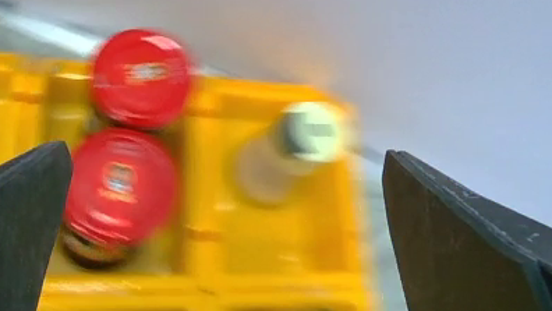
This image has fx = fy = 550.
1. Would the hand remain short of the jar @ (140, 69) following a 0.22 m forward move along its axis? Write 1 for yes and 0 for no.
0
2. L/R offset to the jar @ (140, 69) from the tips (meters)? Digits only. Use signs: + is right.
-0.061
